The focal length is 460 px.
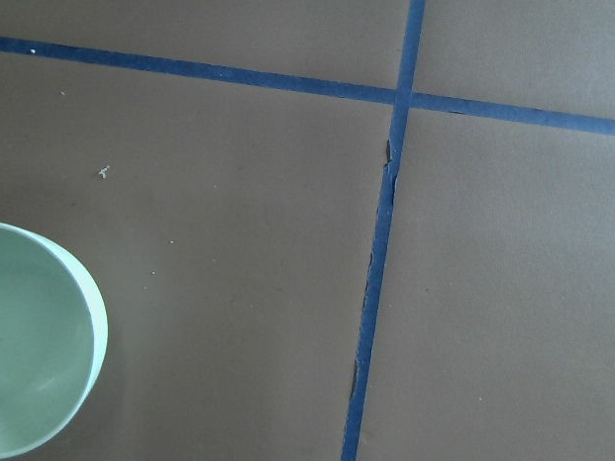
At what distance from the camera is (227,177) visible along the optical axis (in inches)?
12.01

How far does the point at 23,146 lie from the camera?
12.06 inches

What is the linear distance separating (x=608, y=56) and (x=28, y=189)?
39.7cm

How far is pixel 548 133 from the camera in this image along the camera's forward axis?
30.1cm

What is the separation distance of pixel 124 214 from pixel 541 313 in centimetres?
28.7

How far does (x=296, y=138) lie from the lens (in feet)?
1.00

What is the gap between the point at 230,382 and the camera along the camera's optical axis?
30.9cm

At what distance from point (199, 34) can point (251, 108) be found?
0.06 m

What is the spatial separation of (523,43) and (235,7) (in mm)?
192

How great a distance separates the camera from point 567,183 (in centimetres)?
30.2

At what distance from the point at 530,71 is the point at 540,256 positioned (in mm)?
122

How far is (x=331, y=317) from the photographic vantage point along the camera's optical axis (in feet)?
1.01

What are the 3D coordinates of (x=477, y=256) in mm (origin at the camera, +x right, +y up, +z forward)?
(113, -17, 304)

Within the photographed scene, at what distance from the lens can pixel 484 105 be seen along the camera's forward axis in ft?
0.99

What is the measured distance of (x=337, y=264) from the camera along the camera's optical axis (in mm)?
306

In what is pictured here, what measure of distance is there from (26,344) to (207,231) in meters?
0.14

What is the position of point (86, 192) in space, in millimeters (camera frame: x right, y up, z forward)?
(-149, 26, 307)

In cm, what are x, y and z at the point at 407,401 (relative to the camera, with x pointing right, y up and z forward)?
(6.7, -11.5, 30.8)
